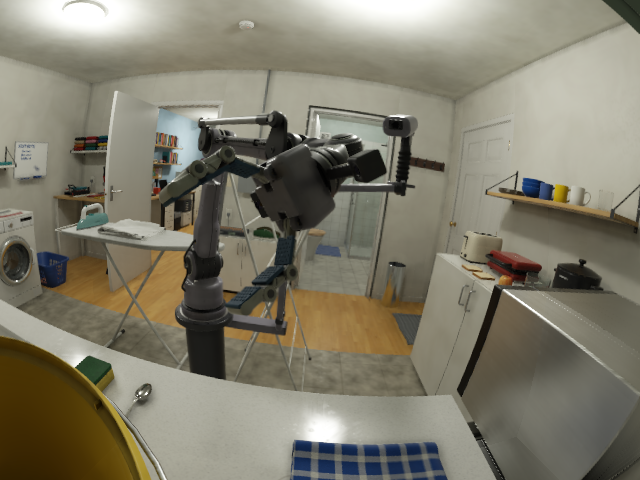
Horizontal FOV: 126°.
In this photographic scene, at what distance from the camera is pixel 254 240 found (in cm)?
279.1

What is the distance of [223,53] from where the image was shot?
2269 mm

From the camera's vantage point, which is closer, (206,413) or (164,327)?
(206,413)

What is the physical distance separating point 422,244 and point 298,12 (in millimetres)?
2614

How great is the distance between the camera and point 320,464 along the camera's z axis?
32.8 cm

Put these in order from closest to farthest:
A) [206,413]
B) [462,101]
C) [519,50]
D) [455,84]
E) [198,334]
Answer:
[206,413] → [198,334] → [519,50] → [455,84] → [462,101]

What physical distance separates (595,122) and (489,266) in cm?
109.8

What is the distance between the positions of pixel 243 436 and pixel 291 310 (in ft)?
8.036

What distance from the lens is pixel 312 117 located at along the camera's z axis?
2.870 m

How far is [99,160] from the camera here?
2929 millimetres

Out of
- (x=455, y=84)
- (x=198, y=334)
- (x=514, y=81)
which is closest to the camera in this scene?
(x=198, y=334)

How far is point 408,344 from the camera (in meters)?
2.335

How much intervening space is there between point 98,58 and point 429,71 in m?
3.302

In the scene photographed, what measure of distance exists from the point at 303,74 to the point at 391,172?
1425 millimetres

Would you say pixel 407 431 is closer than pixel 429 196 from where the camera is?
Yes

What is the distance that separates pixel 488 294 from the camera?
3.943 feet

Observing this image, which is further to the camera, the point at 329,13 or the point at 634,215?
the point at 329,13

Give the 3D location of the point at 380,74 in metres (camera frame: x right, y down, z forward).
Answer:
(0.601, -1.643, 2.529)

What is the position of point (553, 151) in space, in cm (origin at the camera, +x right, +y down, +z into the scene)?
(145.9, -55.3, 135.0)

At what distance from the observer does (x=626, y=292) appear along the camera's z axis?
2.529 feet

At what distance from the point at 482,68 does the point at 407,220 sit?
1.776 m

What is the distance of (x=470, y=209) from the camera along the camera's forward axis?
2.490 metres

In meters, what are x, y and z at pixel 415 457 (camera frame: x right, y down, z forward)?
(0.145, 0.331, 0.340)
